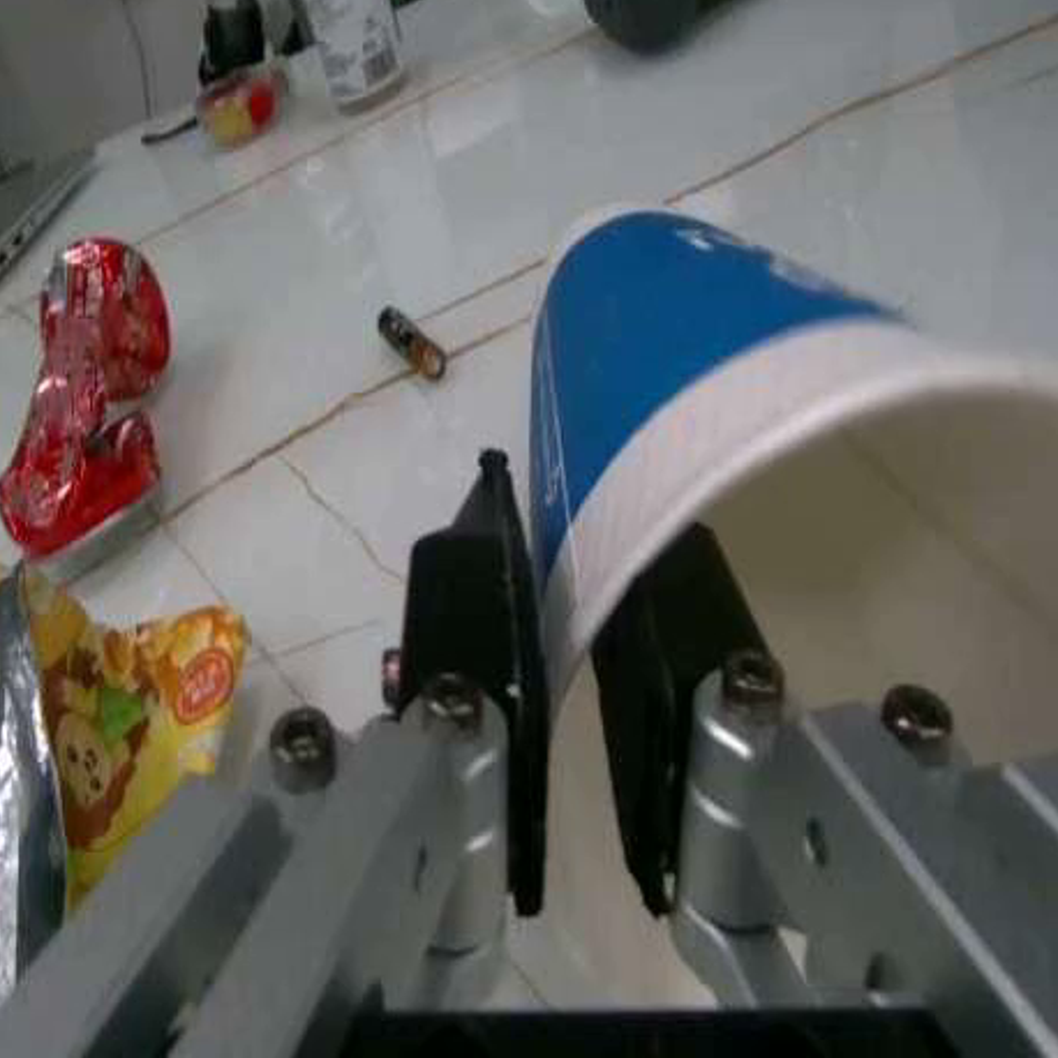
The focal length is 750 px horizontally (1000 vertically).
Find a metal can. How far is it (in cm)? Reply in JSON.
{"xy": [343, 19], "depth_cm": 47.8}
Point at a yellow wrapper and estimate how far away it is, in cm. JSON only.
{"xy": [137, 701], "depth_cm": 18.2}
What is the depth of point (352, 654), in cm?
20.4
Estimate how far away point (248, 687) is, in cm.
20.9
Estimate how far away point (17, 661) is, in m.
0.15
